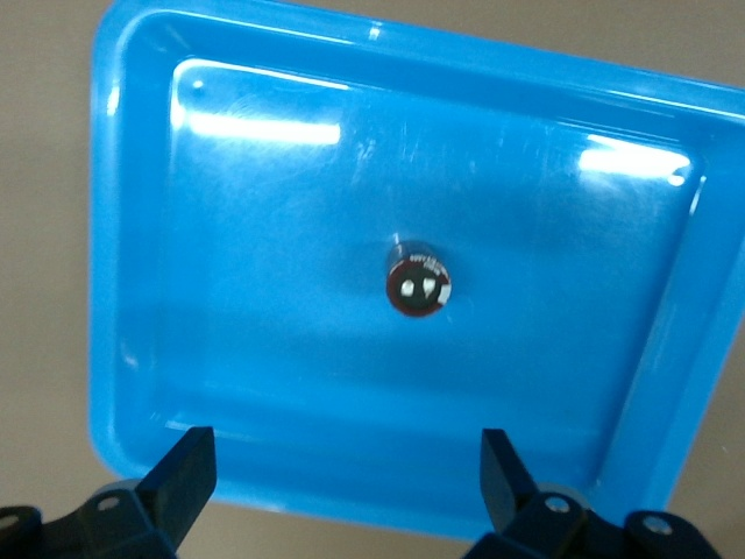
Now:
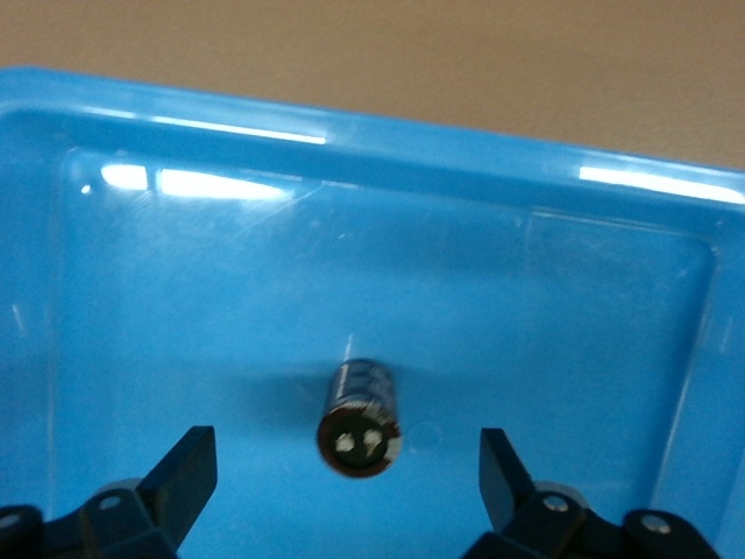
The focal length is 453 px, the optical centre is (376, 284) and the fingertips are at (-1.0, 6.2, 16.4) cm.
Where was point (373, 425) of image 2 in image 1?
[431, 275]
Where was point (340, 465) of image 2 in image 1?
[403, 307]
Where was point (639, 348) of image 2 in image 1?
[637, 241]
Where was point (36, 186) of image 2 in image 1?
[158, 90]
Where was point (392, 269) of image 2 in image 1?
[441, 167]
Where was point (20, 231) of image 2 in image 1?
[143, 131]
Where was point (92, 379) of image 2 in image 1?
[193, 252]
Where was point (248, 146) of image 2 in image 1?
[327, 54]
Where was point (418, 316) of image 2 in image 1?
[459, 207]
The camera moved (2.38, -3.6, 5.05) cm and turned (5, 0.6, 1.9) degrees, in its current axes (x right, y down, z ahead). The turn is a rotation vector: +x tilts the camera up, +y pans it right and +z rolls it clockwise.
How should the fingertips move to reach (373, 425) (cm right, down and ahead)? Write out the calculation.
Same point in image 1: (431, 275)
Lens distortion: small
With the camera's turn undone = (431, 275) rotated by (-5, -0.6, -1.9) degrees = (427, 313)
Disparity in y = 313 - 425 = -112 px
Pixels from centre = 313 - 284 = 29 px
Depth = (focal length · move down - pixels from centre · move ahead) / disparity = (453 · (-3.6) - 29 · 5.05) / (-112) = (-1630.8 - 146.45) / (-112) = -1777.25 / (-112) = 15.9 cm
Right of the camera = (x - centre x) · depth / focal length = (373 - 376) · 15.9 / 453 = -0.1 cm
Down from the camera = (y - centre y) · depth / focal length = (425 - 284) · 15.9 / 453 = 4.9 cm
From the fingertips = (right, down, depth) - fingertips = (-0.1, 4.9, 15.9) - (-1.0, 6.2, 16.4) = (0.9, -1.3, -0.5) cm
Between the fingers? maybe
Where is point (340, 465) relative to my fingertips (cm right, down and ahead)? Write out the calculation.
Same point in image 1: (403, 307)
Lens distortion: small
With the camera's turn undone = (403, 307) rotated by (-5, -0.6, -1.9) degrees = (400, 346)
Disparity in y = 346 - 465 = -119 px
Pixels from centre = 346 - 284 = 62 px
Depth = (focal length · move down - pixels from centre · move ahead) / disparity = (453 · (-3.6) - 62 · 5.05) / (-119) = (-1630.8 - 313.1) / (-119) = -1943.9 / (-119) = 16.3 cm
Right of the camera = (x - centre x) · depth / focal length = (340 - 376) · 16.3 / 453 = -1.3 cm
Down from the camera = (y - centre y) · depth / focal length = (465 - 284) · 16.3 / 453 = 6.5 cm
From the fingertips = (right, down, depth) - fingertips = (-1.3, 6.5, 16.3) - (-1.0, 6.2, 16.4) = (-0.3, 0.3, -0.1) cm
Between the fingers? yes
